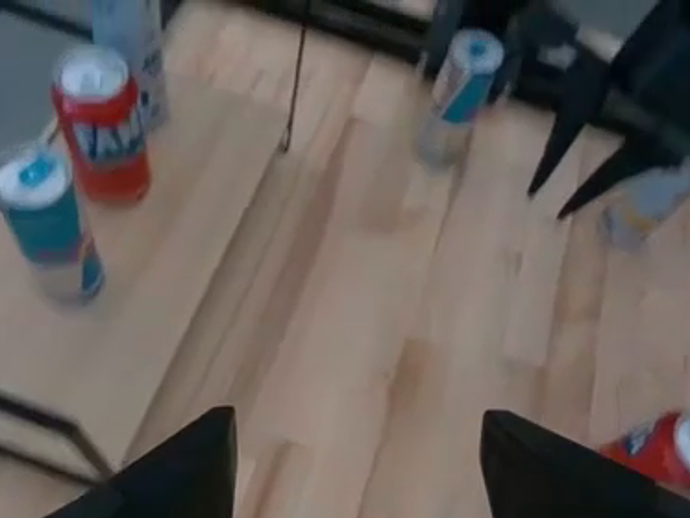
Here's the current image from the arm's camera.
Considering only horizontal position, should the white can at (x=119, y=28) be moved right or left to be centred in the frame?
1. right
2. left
1. right

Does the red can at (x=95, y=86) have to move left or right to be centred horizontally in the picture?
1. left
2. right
2. right

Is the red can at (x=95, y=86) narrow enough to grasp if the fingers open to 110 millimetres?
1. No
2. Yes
2. Yes

